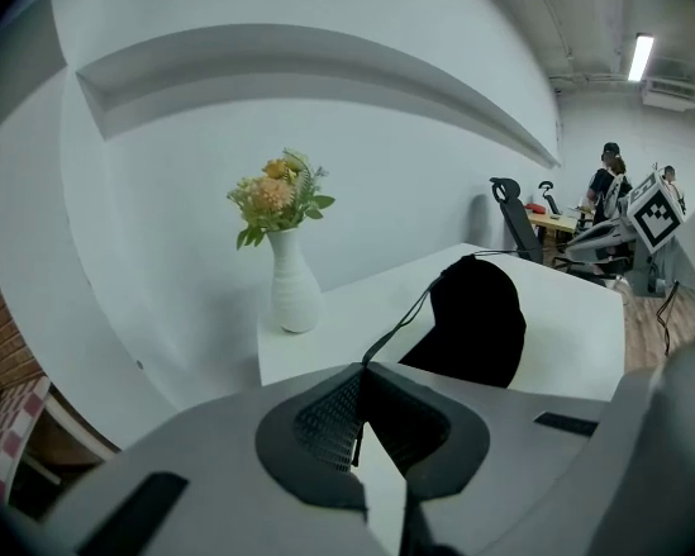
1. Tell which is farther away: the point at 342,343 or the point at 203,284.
the point at 203,284
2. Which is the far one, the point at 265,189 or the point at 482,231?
the point at 482,231
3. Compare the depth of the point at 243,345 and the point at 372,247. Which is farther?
the point at 372,247
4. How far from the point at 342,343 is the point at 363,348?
~41 mm
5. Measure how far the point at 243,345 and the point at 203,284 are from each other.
~260 mm
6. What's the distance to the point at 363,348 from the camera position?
~319 mm
